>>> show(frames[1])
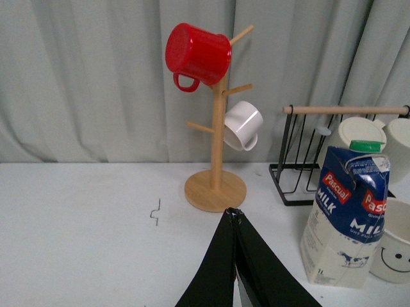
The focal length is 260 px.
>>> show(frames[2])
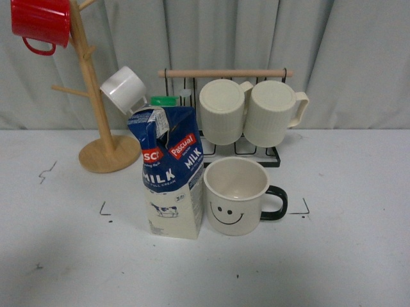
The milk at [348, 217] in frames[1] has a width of nine centimetres.
